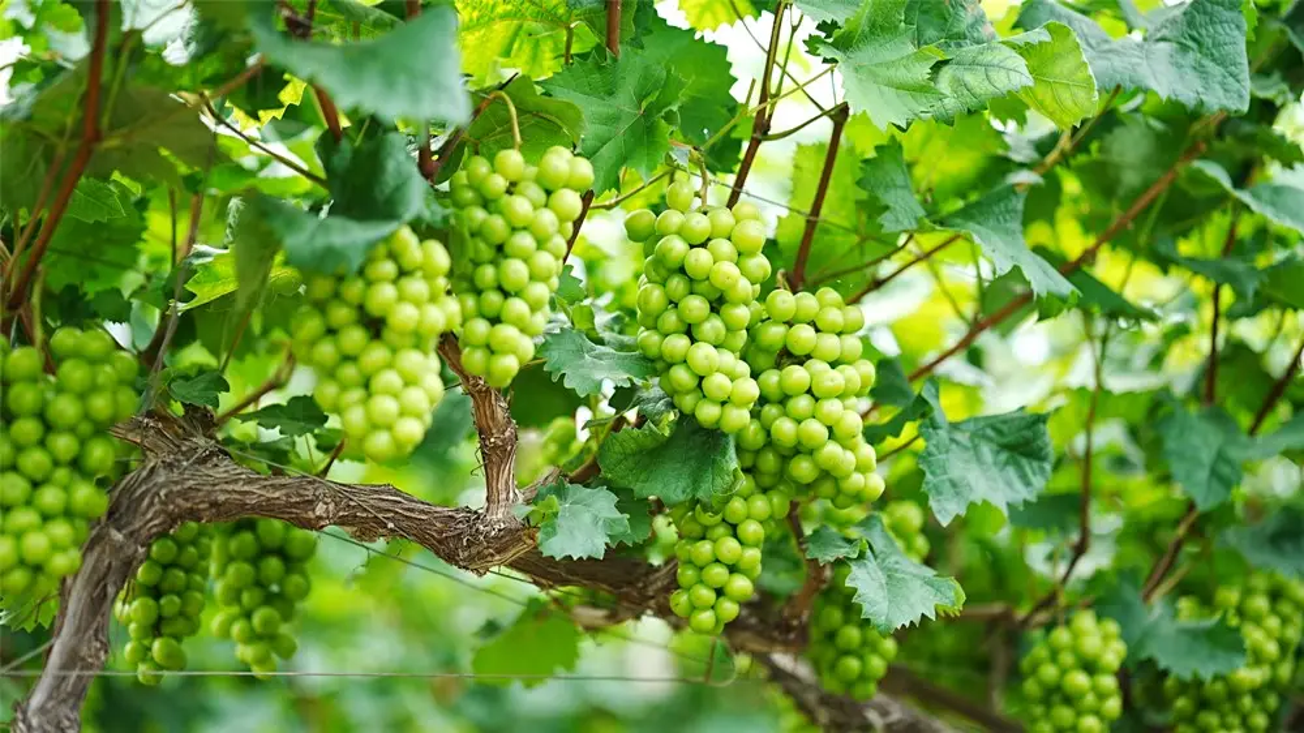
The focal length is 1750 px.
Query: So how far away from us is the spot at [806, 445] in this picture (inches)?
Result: 44.3 inches
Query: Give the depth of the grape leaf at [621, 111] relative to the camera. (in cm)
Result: 112.1 centimetres
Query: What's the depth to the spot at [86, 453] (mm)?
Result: 1014 millimetres
